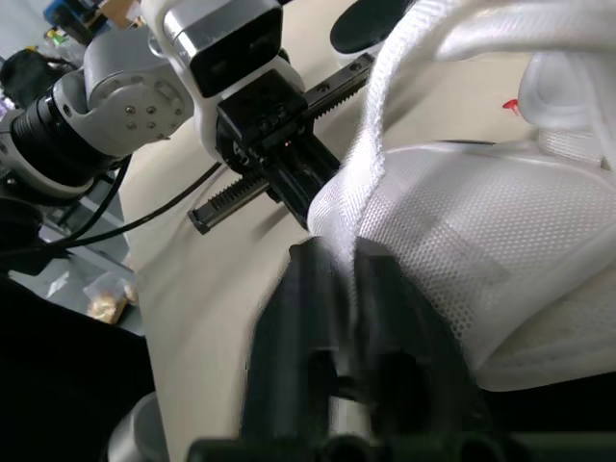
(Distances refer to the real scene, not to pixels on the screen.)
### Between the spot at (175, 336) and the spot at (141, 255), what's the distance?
About 0.114 m.

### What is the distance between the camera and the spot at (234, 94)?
0.170 m or so.

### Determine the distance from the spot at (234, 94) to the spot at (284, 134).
Estimated: 0.029 m.

